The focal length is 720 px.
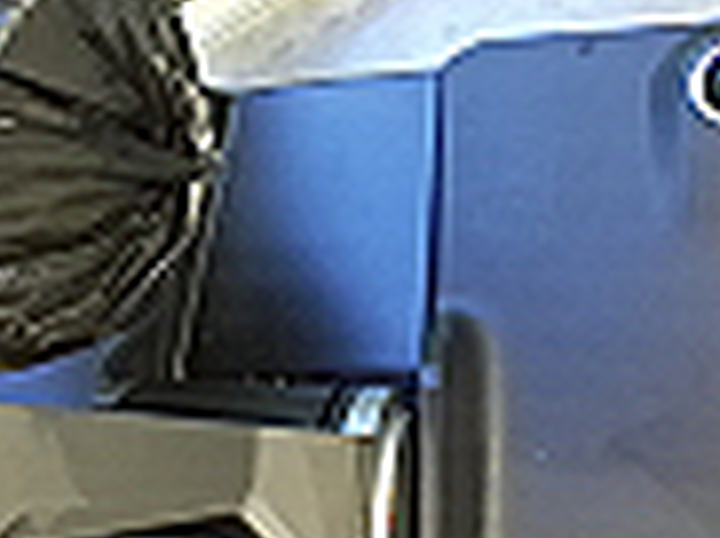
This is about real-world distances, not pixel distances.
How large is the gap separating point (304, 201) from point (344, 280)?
7.4 centimetres

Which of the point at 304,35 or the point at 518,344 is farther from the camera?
the point at 304,35

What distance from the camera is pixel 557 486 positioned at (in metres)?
0.37

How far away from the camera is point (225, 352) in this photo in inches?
19.44

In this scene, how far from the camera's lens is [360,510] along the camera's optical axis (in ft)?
1.05

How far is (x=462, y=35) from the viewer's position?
2.592ft

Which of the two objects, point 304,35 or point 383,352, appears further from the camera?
point 304,35

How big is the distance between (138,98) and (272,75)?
0.57 m

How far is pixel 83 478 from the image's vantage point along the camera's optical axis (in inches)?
7.40

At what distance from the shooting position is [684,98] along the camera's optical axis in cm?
40.8

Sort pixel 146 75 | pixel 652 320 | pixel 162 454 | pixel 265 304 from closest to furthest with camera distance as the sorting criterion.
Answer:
pixel 162 454 → pixel 146 75 → pixel 652 320 → pixel 265 304

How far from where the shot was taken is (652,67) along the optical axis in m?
0.43

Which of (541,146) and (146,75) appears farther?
(541,146)

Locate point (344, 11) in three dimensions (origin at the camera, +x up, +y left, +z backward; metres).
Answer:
(0.302, 0.019, -0.844)

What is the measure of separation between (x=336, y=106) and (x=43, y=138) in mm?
301

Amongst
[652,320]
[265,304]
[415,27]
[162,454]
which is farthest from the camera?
[415,27]

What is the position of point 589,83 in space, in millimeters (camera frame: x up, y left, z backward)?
(113, -139, -439)

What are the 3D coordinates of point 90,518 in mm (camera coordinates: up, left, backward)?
(-67, 72, -190)

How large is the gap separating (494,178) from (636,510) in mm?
205

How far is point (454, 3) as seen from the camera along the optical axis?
0.80 m

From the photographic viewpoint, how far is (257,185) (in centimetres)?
53.9

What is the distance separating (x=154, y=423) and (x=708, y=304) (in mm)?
298

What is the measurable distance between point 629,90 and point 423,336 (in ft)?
0.62
